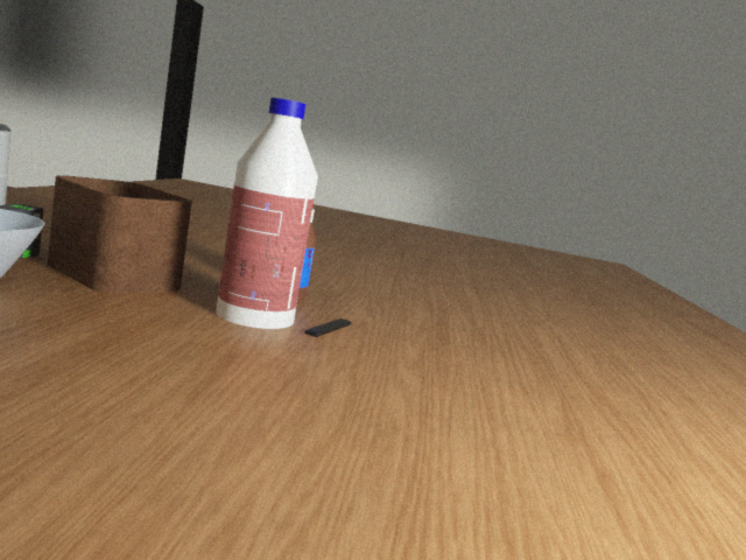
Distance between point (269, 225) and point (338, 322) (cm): 12.1 cm
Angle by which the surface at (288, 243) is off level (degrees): 90 degrees
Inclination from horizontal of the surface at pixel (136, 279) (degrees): 90 degrees
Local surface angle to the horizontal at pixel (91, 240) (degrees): 90 degrees
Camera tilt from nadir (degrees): 79 degrees
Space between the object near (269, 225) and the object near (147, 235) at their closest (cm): 5.8 cm
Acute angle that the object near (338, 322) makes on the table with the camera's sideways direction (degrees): 65 degrees
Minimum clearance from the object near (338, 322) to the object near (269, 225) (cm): 2.0 cm
